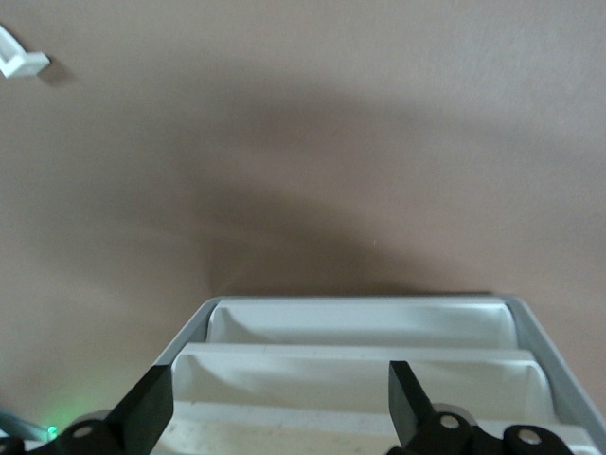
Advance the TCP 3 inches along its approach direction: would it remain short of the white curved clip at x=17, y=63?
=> Yes
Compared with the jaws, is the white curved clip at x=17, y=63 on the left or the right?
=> Left
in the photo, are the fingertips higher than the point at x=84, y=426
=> Yes
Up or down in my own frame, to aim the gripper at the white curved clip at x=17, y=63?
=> Up
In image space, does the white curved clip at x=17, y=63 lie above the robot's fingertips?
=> Yes
